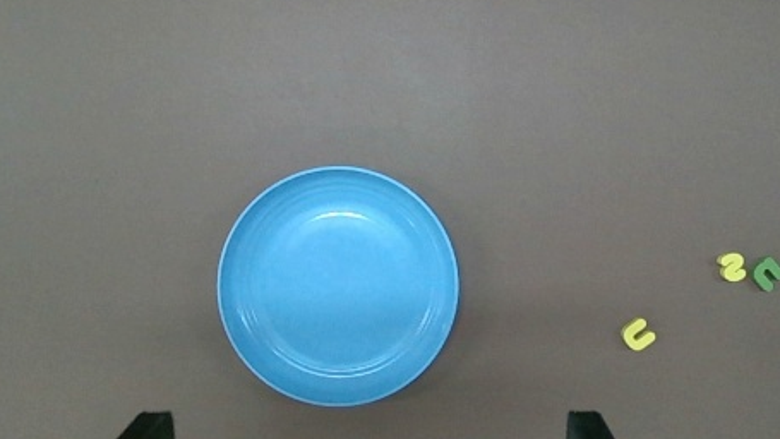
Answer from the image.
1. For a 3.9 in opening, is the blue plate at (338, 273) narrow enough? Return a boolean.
False
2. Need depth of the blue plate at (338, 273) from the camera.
Looks like 56.1 cm.
